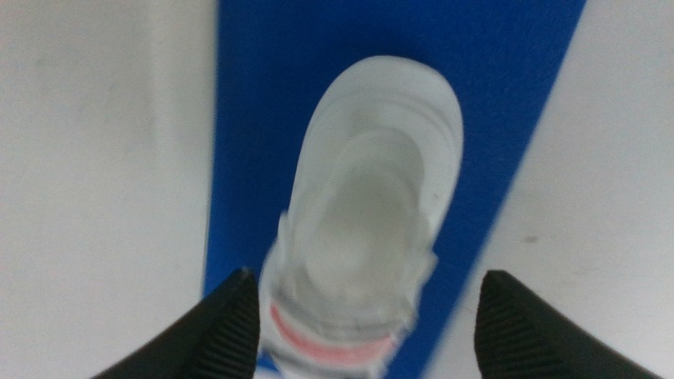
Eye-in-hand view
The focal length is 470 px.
Approach-axis distance from fingertips to the shoe, please. In cm, please. Round it. Around 5 cm
